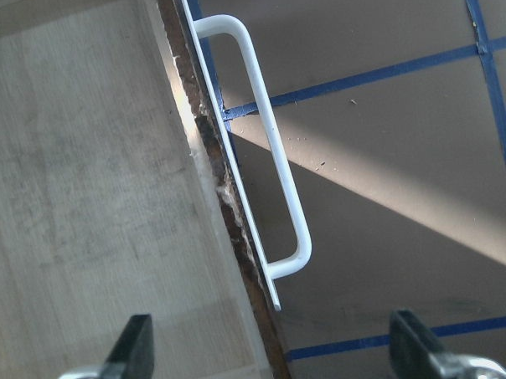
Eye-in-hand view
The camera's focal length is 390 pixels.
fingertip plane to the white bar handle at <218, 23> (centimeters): 8.6
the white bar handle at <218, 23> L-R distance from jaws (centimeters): left: 2.6
